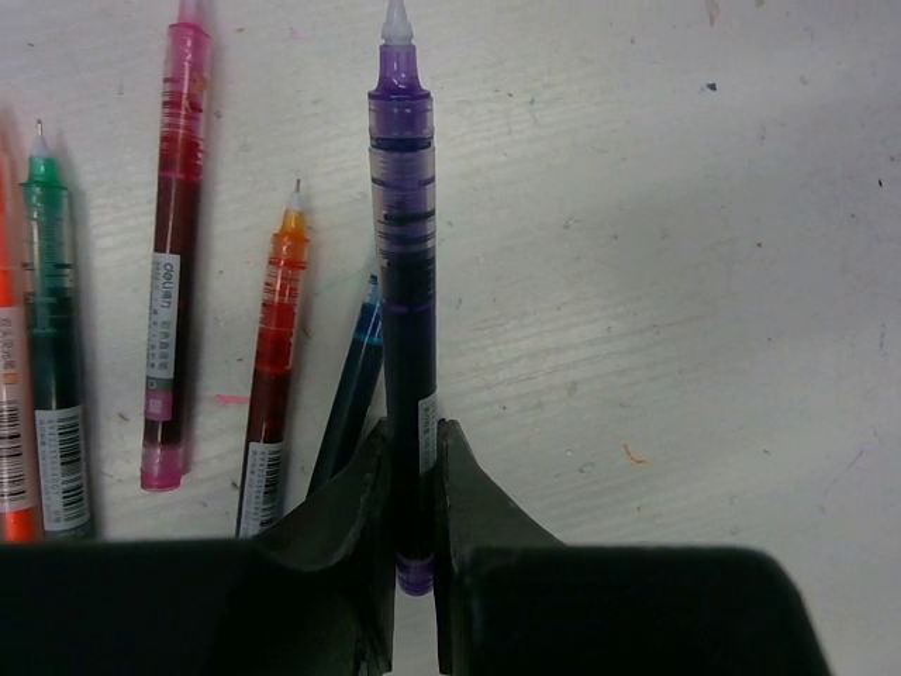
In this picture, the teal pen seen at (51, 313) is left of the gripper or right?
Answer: left
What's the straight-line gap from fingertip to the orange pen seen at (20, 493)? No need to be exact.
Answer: about 98 mm
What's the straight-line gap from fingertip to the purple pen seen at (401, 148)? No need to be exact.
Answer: about 87 mm
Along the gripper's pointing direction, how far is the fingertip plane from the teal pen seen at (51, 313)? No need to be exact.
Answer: about 9 mm
